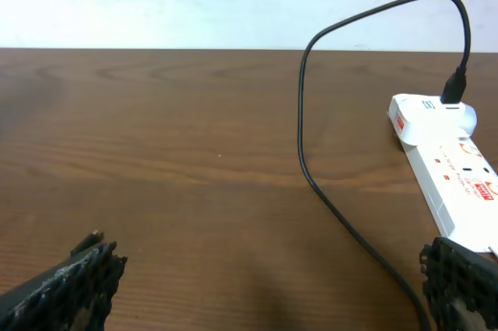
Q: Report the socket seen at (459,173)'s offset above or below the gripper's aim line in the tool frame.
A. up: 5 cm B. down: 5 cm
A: B. down: 5 cm
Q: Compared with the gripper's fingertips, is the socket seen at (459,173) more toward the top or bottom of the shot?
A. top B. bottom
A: A. top
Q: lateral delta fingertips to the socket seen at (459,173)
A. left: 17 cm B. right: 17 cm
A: B. right: 17 cm
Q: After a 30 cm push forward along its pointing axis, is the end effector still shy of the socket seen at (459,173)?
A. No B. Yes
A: A. No
